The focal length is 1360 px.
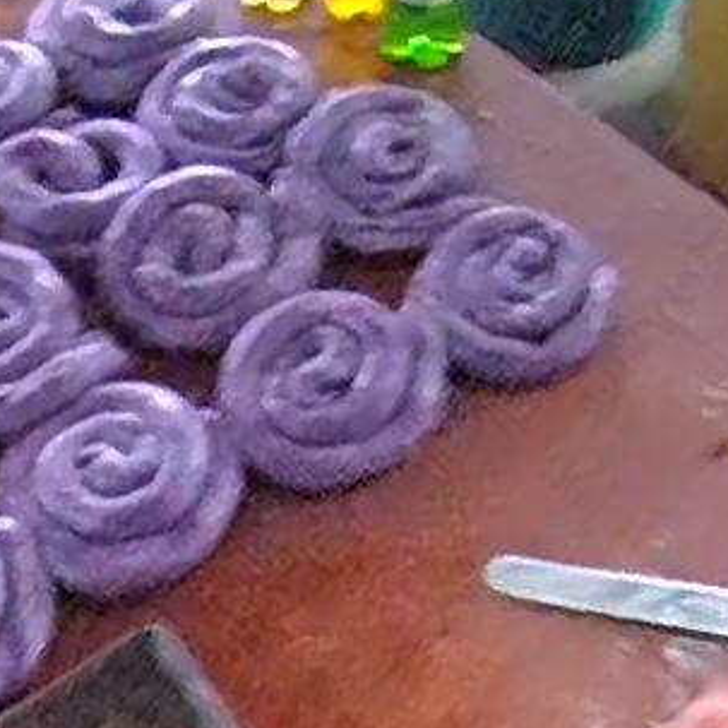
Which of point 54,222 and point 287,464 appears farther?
point 54,222

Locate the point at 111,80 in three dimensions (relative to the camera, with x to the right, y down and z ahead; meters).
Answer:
(-0.163, -0.183, 0.880)

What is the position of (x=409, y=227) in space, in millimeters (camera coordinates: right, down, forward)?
(26, -79, 780)

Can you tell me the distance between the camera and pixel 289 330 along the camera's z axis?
2.372 feet

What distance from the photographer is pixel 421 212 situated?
78.2 cm

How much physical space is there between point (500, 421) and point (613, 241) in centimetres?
22.2

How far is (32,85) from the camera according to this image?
851 millimetres

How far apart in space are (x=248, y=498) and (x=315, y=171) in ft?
0.753

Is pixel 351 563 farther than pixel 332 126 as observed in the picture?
No

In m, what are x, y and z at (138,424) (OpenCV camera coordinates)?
(-0.113, 0.030, 0.681)

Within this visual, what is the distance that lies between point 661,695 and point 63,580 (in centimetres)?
28.4

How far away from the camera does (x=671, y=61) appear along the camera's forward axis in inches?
87.71

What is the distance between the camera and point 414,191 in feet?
2.567

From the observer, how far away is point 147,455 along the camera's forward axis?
0.670 m

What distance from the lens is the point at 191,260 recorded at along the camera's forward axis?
2.503 feet

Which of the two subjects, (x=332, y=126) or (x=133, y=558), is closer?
(x=133, y=558)

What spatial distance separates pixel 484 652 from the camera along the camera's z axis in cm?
65.3

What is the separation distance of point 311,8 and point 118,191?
23.1 cm

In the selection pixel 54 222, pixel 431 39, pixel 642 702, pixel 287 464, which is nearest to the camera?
pixel 642 702

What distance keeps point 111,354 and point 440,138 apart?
25.1cm

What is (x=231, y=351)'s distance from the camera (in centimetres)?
72.4

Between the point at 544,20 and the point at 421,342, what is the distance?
1.746 m

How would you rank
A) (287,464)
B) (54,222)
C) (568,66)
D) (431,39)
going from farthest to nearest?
(568,66), (431,39), (54,222), (287,464)
